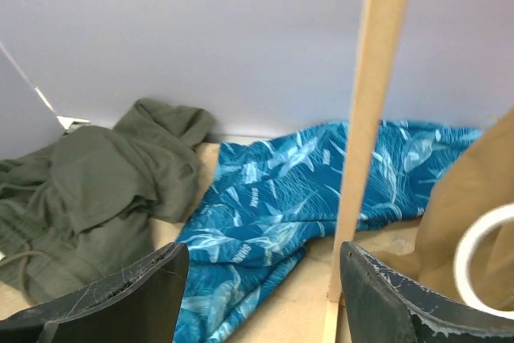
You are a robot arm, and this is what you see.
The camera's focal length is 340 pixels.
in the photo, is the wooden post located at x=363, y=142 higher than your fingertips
yep
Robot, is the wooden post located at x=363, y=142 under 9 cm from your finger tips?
yep
